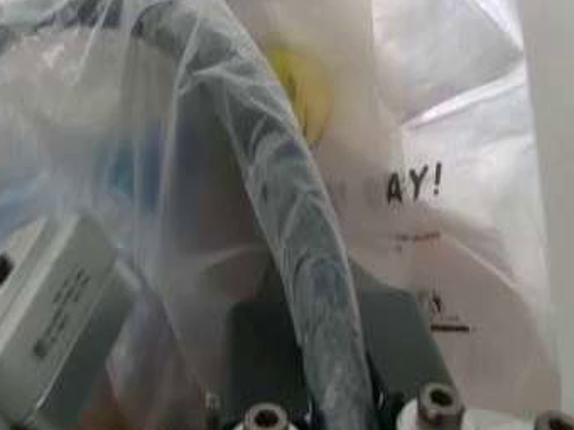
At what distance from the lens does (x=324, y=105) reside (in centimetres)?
35.4

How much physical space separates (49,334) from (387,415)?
0.081 metres

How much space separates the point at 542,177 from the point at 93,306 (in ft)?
1.315

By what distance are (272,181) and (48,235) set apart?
63mm

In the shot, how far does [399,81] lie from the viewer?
1.071ft

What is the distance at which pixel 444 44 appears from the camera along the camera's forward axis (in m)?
0.319

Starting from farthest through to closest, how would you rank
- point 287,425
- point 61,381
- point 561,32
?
point 561,32, point 61,381, point 287,425

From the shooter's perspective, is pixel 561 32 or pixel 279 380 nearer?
pixel 279 380

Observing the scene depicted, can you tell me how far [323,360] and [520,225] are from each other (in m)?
0.239

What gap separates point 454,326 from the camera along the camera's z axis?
0.342 metres

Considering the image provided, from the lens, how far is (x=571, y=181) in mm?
446

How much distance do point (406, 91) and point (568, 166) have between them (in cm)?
19.0

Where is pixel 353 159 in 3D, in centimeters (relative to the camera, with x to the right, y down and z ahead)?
(4.1, -2.5, 35.0)

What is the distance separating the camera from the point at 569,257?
46.7cm

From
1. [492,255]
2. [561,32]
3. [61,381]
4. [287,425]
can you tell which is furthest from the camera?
[561,32]

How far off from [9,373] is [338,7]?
0.253 m

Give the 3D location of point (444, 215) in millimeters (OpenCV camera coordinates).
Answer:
(91, 1, 325)

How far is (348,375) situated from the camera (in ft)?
0.326

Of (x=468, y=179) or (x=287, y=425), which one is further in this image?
(x=468, y=179)

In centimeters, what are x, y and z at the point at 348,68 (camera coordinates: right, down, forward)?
(3.6, -6.4, 33.4)

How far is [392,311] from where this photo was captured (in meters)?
0.115

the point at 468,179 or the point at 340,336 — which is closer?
the point at 340,336

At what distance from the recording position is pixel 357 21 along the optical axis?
32.1cm
